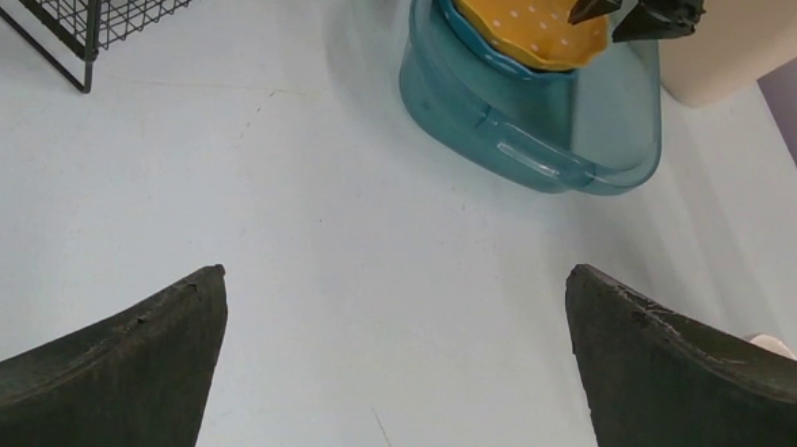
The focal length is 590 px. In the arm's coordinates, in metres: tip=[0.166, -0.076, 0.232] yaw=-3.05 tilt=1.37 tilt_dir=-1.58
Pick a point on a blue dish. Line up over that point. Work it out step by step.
Blue dish: at (469, 31)
Where the gripper would land: (217, 405)
Offset right in the picture: about 0.180 m
Offset up in the picture: about 0.343 m
Picture right, in the arm's axes = (cos(yaw), sin(yaw)) = (cos(-3.05), sin(-3.05)) = (-0.996, -0.091)
Picture up, in the arm's axes = (-sin(yaw), cos(yaw)) = (0.091, -0.996)
Move = offset right * picture right + offset up * picture up = 0.180 * (-0.996, -0.091) + 0.343 * (0.091, -0.996) = (-0.148, -0.358) m
Goal = tip + move = (0.166, -0.076) + (-0.148, -0.358) = (0.018, -0.434) m
Distance to move = sqrt((-0.148)^2 + (-0.358)^2) = 0.387 m
Lined up before moving (within 0.02 m)? 0.387 >= 0.02, so no
